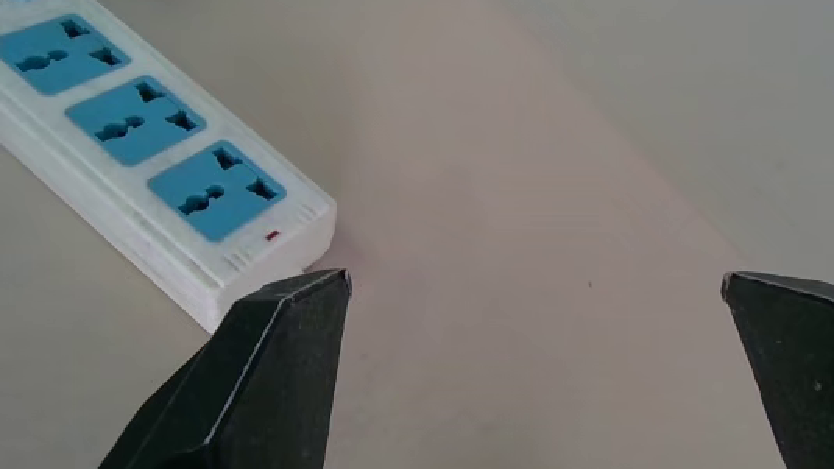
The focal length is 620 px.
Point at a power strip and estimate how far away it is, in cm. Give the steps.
Location: (133, 144)
Edges: (72, 206), (185, 75)
Size in the image = sqrt((185 - 72)**2 + (206 - 75)**2) = 173 px
Actual size ~ 6.6 cm
Distance from the camera = focal length * actual size / size in the image = 620 * 6.6 / 173 = 23.7 cm
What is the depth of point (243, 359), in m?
0.07
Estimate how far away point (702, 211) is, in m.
0.37
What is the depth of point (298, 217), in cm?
23.2
